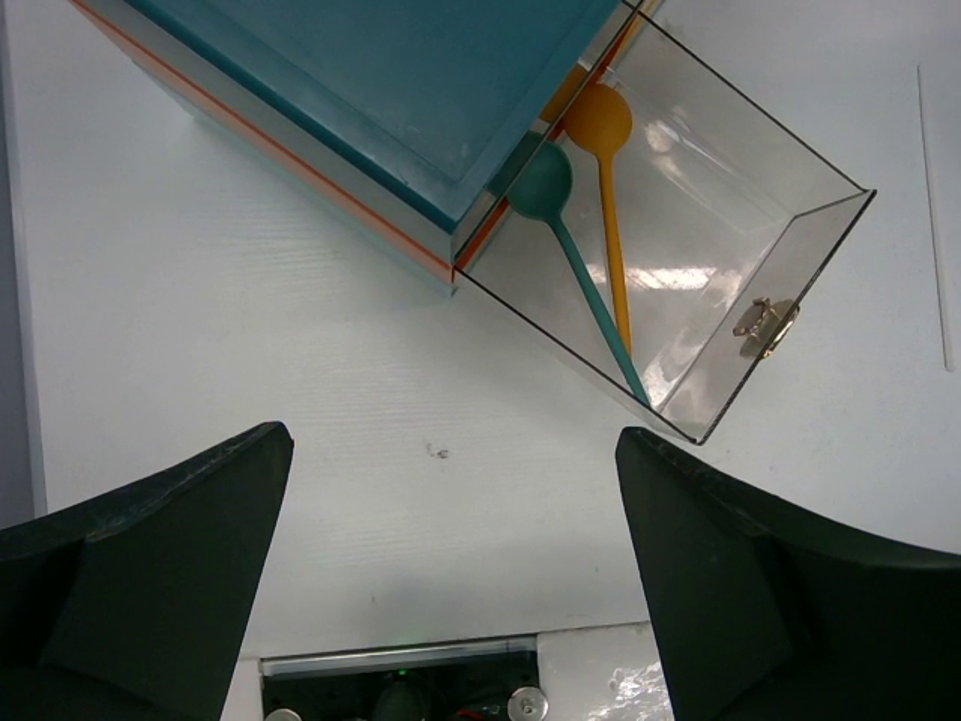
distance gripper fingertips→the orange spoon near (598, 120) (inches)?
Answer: 10.0 inches
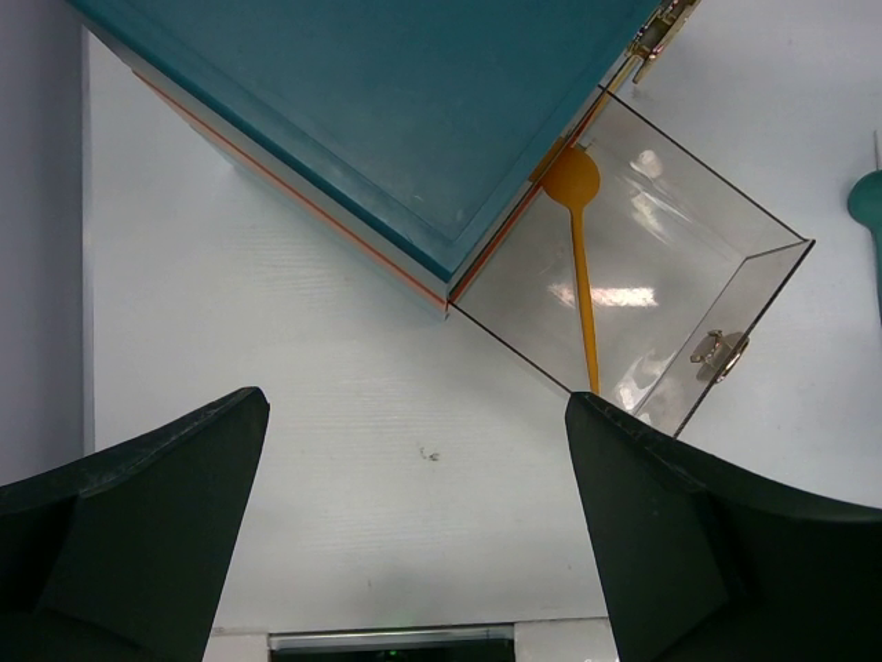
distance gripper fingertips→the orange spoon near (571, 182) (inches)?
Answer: 10.3 inches
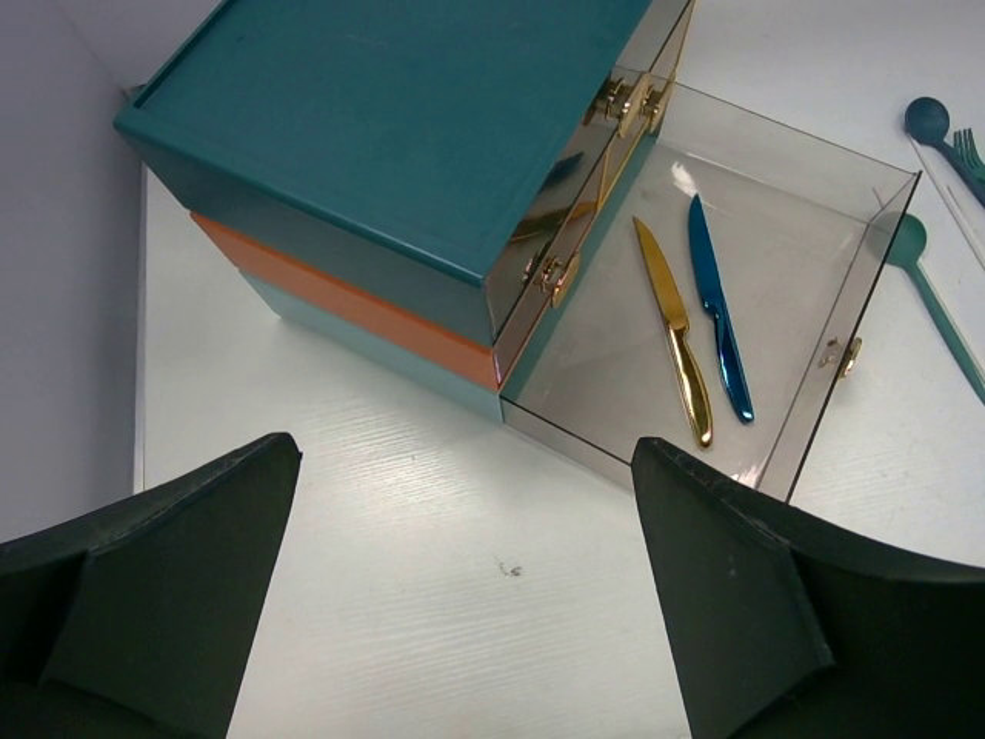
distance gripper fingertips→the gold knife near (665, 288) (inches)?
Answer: 16.0 inches
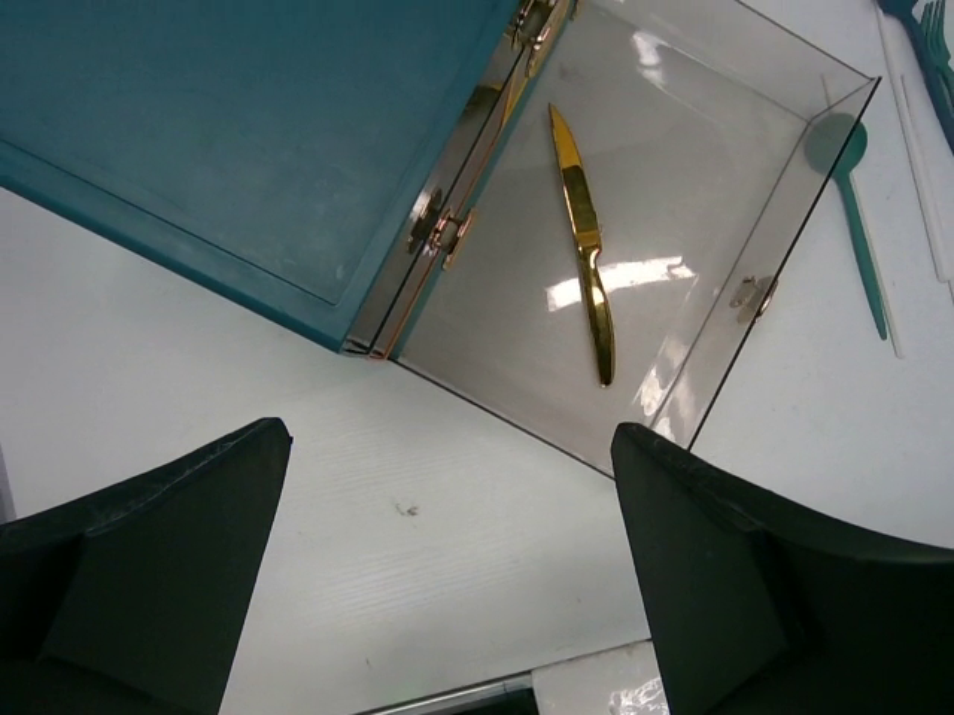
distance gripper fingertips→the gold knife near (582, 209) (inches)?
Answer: 13.0 inches
